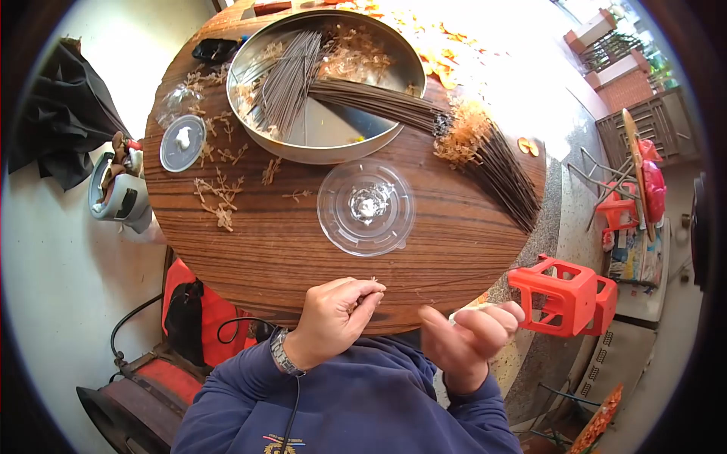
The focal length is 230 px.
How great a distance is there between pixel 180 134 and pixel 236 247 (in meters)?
0.22

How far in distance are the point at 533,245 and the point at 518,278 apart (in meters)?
0.30

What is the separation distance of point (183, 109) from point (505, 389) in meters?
2.06

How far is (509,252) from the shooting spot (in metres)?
0.36

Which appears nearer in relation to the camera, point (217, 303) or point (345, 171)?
point (345, 171)

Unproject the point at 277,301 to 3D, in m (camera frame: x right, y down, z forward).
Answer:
(-0.115, 0.099, 0.313)

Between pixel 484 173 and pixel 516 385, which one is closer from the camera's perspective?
pixel 484 173

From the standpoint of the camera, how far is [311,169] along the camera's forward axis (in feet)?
1.03

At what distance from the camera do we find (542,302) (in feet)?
3.64

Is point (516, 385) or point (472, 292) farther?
point (516, 385)

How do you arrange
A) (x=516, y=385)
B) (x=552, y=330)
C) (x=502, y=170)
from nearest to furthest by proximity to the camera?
(x=502, y=170), (x=552, y=330), (x=516, y=385)

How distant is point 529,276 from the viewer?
3.153ft

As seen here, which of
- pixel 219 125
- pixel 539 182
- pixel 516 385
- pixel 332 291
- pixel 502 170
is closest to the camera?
pixel 332 291

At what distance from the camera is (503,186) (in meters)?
0.35

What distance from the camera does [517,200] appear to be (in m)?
0.35

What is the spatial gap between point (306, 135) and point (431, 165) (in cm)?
19.8

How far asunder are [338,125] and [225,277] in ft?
0.93

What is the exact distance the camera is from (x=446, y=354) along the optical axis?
0.560 ft

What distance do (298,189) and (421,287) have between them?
0.769ft

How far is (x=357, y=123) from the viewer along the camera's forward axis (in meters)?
0.33

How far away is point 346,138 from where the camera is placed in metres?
0.32

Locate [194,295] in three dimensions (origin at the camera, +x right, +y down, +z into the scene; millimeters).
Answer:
(-433, 168, 491)

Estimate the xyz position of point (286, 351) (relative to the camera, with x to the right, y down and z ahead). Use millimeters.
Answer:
(-92, 156, 266)
